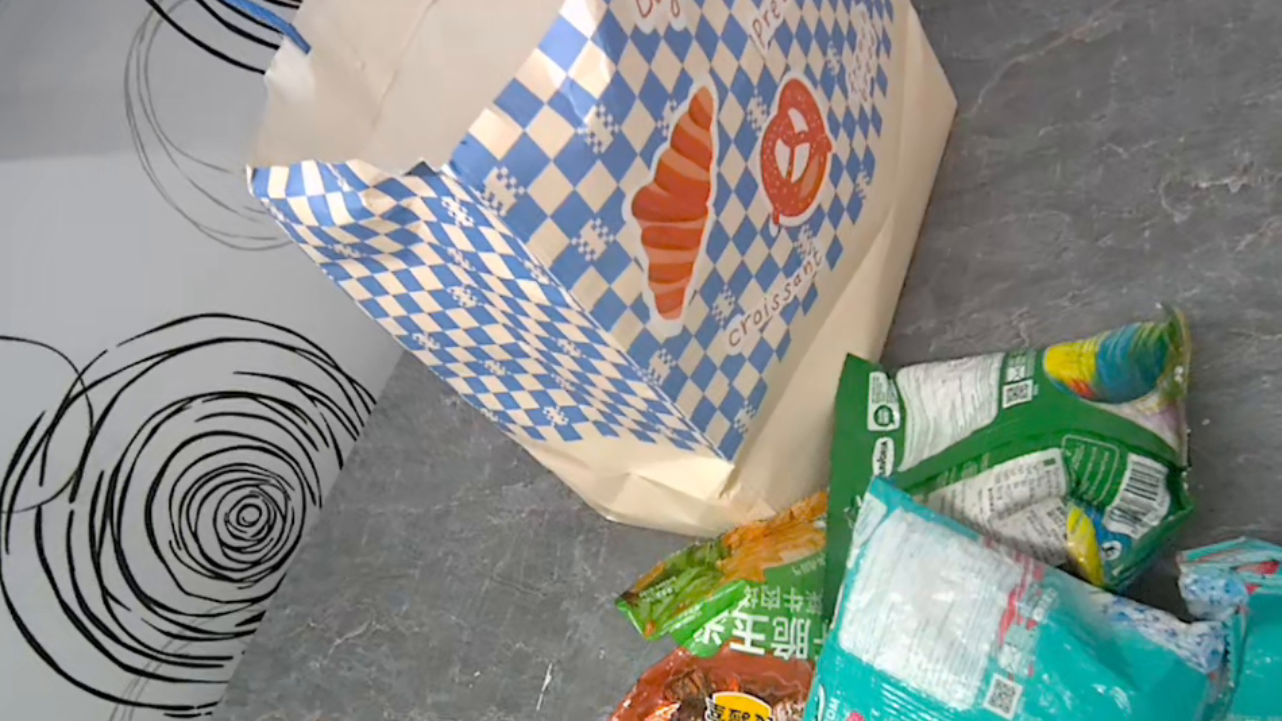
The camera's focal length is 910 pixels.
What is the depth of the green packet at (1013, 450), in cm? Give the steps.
Actual size ~ 14.3 cm
Edge pixels: (833, 450), (1184, 450)
Apparent size = 1184 - 833 = 351 px
Depth = focal length * actual size / apparent size = 910 * 14.3 / 351 = 37.1 cm
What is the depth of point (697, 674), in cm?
39.9
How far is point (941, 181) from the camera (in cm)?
52.4
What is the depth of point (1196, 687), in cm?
28.8
